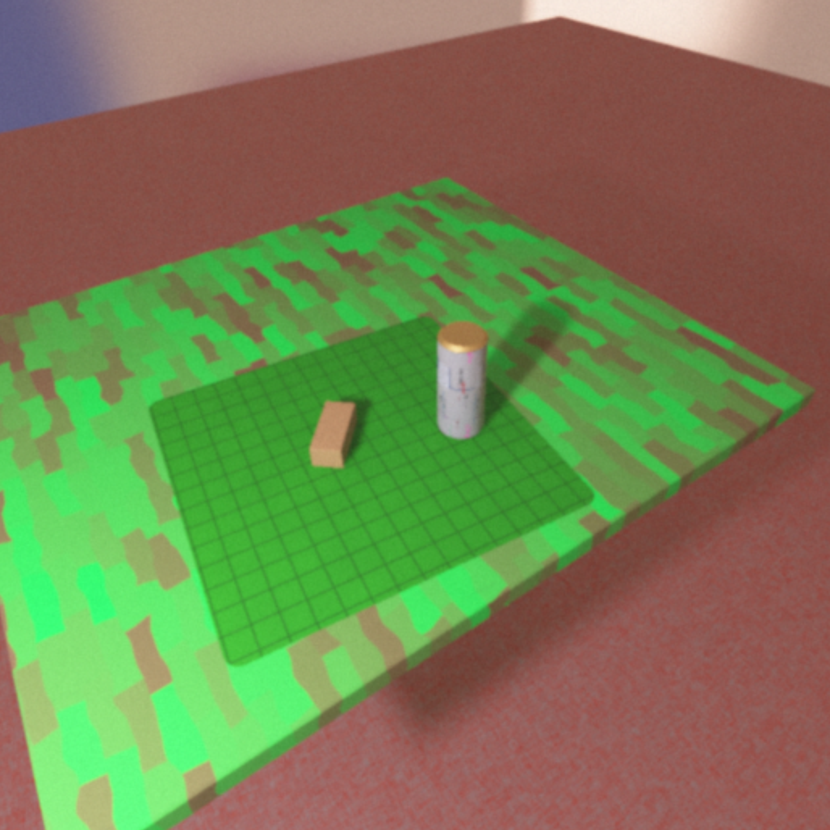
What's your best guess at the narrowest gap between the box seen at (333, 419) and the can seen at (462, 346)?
approximately 0.097 m
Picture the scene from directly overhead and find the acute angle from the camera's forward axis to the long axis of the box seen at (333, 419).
approximately 9 degrees
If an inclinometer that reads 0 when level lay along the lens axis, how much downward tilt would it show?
approximately 44 degrees
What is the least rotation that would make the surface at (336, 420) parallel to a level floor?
approximately 0 degrees
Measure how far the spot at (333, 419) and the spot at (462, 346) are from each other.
approximately 0.179 m
